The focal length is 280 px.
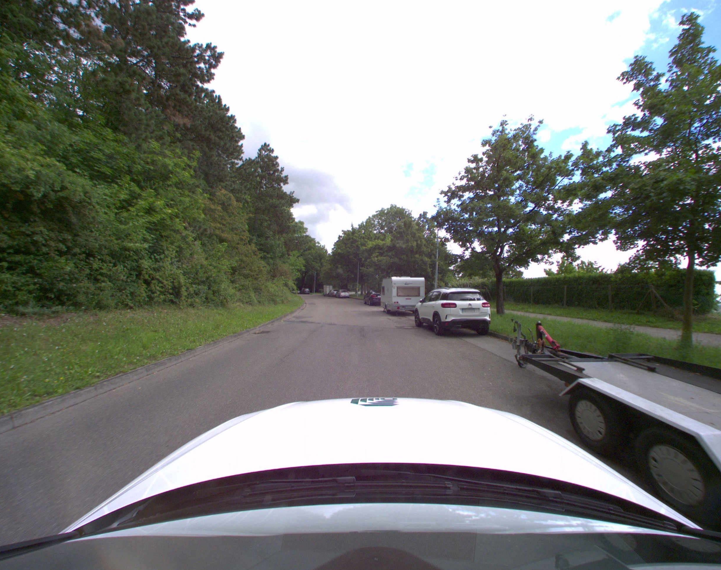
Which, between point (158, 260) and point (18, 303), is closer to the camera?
point (18, 303)

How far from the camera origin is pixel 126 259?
8729mm

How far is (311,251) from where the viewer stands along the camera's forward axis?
78.5 m

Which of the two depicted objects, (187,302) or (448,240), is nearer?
(187,302)

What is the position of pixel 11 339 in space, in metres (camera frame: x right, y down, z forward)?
(-6.00, 0.93, 5.12)

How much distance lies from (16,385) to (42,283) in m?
3.68

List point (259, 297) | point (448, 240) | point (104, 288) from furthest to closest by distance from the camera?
point (259, 297) > point (448, 240) > point (104, 288)

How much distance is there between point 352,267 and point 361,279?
2751mm

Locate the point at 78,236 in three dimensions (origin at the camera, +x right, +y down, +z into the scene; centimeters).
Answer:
(-662, -112, 699)

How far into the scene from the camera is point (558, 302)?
2019 centimetres

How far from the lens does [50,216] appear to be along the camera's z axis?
6.65m

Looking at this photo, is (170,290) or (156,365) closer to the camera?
(156,365)

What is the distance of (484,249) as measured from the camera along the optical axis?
14.5 metres

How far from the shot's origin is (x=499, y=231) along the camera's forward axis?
565 inches

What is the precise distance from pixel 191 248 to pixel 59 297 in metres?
4.68

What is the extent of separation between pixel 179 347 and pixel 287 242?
65.8 ft

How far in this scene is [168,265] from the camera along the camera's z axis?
9.49 m

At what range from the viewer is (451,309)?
945cm

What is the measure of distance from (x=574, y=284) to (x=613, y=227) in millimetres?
14415

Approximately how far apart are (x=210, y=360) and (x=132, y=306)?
4.13 metres

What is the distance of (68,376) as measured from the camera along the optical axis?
4.48m

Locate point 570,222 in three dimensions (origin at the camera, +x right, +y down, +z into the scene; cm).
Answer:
(534, -157, 708)

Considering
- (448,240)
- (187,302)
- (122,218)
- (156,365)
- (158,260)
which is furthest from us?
(448,240)
